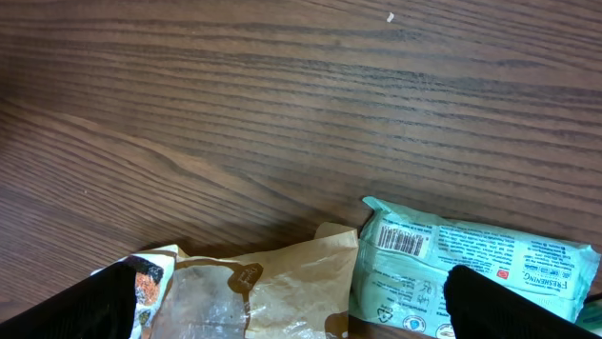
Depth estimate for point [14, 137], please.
0.242 metres
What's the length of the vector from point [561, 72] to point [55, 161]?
0.358 metres
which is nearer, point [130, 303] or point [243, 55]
Point [130, 303]
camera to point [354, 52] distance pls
0.201 metres
